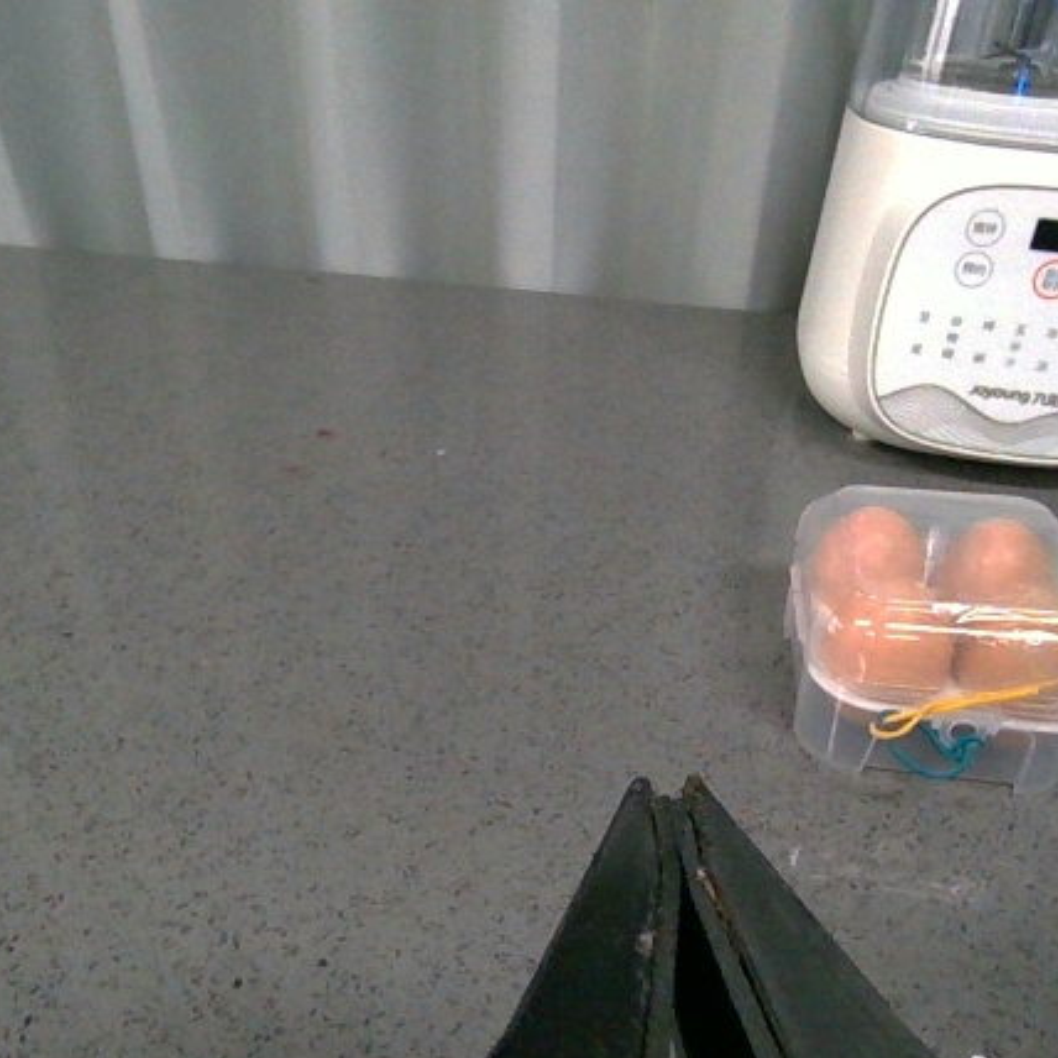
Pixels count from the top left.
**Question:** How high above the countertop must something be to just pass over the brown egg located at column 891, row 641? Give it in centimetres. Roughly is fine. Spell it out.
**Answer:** Six centimetres.

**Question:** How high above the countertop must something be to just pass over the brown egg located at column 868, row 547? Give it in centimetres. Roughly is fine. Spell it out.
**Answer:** Six centimetres.

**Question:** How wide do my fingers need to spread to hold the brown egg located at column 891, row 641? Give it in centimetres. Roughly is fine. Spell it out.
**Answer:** Four centimetres.

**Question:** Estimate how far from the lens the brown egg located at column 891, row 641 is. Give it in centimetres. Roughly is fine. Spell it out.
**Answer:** Thirty-one centimetres.

